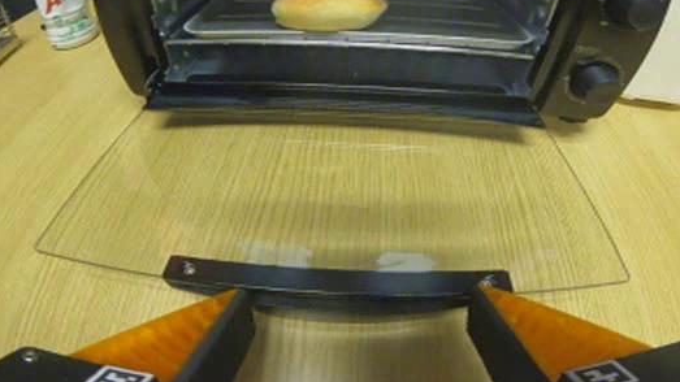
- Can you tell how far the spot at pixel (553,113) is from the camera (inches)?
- roughly 10.2 in
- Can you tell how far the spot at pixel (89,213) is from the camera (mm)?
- roughly 242 mm
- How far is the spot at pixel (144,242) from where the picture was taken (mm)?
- roughly 230 mm
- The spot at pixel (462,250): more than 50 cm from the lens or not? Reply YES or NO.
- NO
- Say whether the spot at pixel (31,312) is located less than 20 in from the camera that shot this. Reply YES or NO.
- YES
